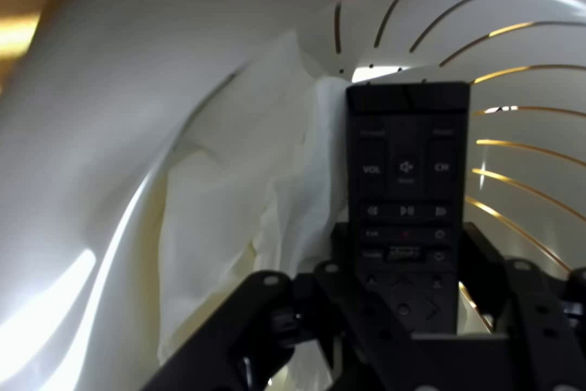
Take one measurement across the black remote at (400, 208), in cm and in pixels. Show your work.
Actual size ≈ 4.0 cm
Edge pixels: (349, 208), (462, 208)
Size in the image = 462 - 349 = 113 px
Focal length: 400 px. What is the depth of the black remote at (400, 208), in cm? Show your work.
Depth = focal length × actual size / size in the image = 400 × 4.0 / 113 = 14.2 cm
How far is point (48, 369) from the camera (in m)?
0.284
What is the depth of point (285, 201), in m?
0.149
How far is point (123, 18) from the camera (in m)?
0.198
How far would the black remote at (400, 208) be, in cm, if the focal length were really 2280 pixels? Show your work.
Depth = focal length × actual size / size in the image = 2280 × 4.0 / 113 = 80.7 cm
